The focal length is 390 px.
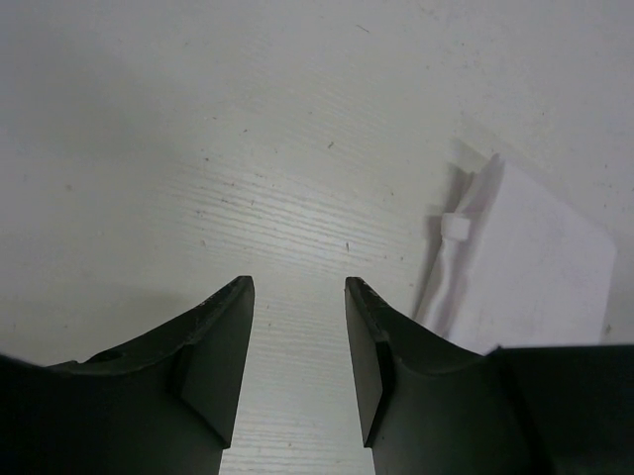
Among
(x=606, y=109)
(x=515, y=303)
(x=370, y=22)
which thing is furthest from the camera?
(x=606, y=109)

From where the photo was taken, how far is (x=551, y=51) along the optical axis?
0.350 m

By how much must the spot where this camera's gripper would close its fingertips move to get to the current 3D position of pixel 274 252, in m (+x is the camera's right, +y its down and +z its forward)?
(-0.016, -0.011, 0.078)

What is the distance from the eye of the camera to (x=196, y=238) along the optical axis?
0.209 m

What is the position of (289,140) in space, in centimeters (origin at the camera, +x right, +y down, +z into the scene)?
(-1.2, -6.3, 23.4)

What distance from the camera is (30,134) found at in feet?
0.585

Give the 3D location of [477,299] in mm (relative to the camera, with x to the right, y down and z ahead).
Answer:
(120, 40, 274)

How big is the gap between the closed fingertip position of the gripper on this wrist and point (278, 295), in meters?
0.080

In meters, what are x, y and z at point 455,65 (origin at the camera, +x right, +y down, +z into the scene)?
(0.113, -0.138, 0.297)

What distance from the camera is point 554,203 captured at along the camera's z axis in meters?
0.292

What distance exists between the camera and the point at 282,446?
22.5 cm

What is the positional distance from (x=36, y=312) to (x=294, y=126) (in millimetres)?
168

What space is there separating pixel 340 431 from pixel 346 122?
198mm

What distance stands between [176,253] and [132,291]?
1.13 inches

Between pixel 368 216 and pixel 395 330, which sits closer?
pixel 395 330

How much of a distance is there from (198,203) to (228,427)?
127mm

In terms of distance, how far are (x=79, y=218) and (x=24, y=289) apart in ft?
0.131

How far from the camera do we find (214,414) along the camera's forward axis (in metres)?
0.100

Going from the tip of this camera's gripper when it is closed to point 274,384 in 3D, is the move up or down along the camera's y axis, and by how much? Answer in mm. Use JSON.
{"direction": "down", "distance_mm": 66}

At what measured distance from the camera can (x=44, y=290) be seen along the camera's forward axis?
17.8cm

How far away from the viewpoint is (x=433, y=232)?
0.921 feet

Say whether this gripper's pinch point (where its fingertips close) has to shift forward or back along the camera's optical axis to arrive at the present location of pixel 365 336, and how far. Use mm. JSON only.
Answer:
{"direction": "back", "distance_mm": 45}

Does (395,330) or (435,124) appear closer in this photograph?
(395,330)

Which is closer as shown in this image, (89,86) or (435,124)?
(89,86)

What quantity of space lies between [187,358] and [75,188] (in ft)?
0.480

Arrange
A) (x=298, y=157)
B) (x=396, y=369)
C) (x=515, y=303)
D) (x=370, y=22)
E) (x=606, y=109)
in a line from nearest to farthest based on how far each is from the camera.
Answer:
(x=396, y=369), (x=298, y=157), (x=370, y=22), (x=515, y=303), (x=606, y=109)

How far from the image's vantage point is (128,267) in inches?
7.63
